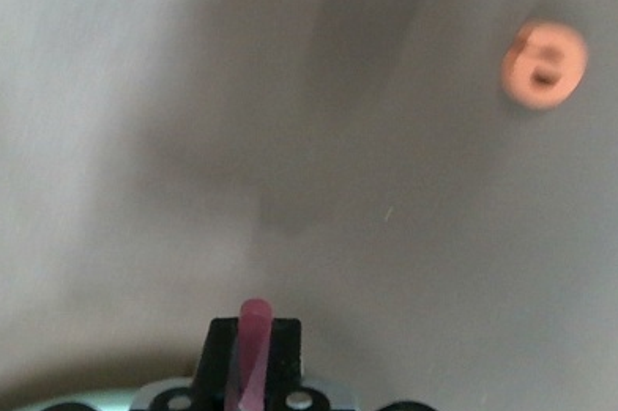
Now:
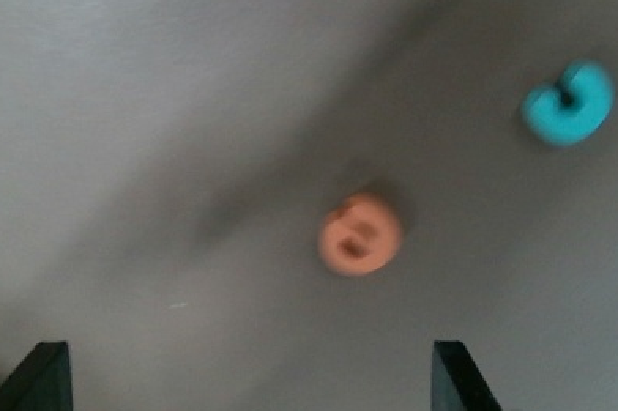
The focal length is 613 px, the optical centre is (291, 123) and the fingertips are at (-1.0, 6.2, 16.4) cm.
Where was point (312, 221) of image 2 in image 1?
[491, 68]
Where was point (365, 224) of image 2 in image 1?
[546, 48]
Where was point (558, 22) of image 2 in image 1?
out of view
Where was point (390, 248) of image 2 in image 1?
[579, 60]
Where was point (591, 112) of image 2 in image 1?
out of view
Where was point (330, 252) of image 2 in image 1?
[524, 91]
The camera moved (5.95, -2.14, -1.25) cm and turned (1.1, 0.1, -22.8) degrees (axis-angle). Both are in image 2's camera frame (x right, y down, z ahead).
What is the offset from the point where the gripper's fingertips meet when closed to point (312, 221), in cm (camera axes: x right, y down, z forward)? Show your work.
Same point in image 1: (491, 68)
Lens distortion: small
Corrected for the turn = (491, 68) rotated by (-1.1, -0.1, 22.8) degrees = (493, 161)
Shift in x = 493 − 312 = 181 px
Pixels from centre = 493 − 291 = 202 px
Depth = (focal length × move right − pixels from centre × move ahead) ÷ shift = (613 × 5.95 − 202 × (-1.25)) ÷ 181 = (3647.35 − (-252.5)) ÷ 181 = 3899.85 ÷ 181 = 21.5 cm
Right of the camera = (x − centre x) × depth ÷ focal length = (312 − 291) × 21.5 ÷ 613 = 0.7 cm
Down from the camera = (y − centre y) × depth ÷ focal length = (221 − 123) × 21.5 ÷ 613 = 3.4 cm
From the fingertips = (right, down, depth) − fingertips = (0.7, 3.4, 21.5) − (-1.0, 6.2, 16.4) = (1.7, -2.8, 5.1) cm
Is that point where the fingertips would close? no
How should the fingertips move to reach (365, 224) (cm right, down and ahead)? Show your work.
Same point in image 1: (546, 48)
Lens distortion: small
Corrected for the turn = (546, 48) rotated by (-1.1, -0.1, 22.8) degrees = (551, 164)
Shift in x = 551 − 365 = 186 px
Pixels from centre = 551 − 291 = 260 px
Depth = (focal length × move right − pixels from centre × move ahead) ÷ shift = (613 × 5.95 − 260 × (-1.25)) ÷ 186 = (3647.35 − (-325)) ÷ 186 = 3972.35 ÷ 186 = 21.4 cm
Right of the camera = (x − centre x) × depth ÷ focal length = (365 − 291) × 21.4 ÷ 613 = 2.6 cm
Down from the camera = (y − centre y) × depth ÷ focal length = (224 − 123) × 21.4 ÷ 613 = 3.5 cm
From the fingertips = (right, down, depth) − fingertips = (2.6, 3.5, 21.4) − (-1.0, 6.2, 16.4) = (3.6, -2.7, 5.0) cm
Is that point where the fingertips would close? no
